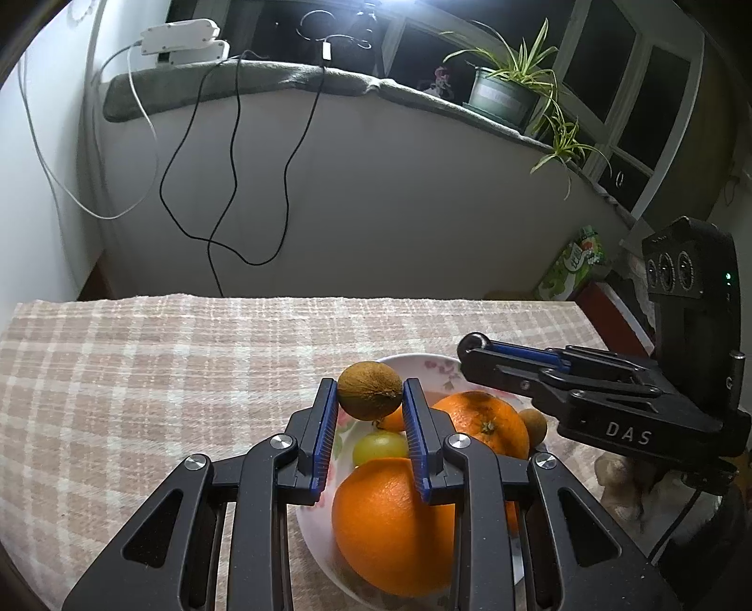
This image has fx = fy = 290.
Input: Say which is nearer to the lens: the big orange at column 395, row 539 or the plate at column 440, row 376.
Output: the big orange
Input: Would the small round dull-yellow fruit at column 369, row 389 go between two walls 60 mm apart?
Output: yep
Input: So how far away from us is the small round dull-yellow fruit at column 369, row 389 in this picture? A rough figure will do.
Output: approx. 108 mm
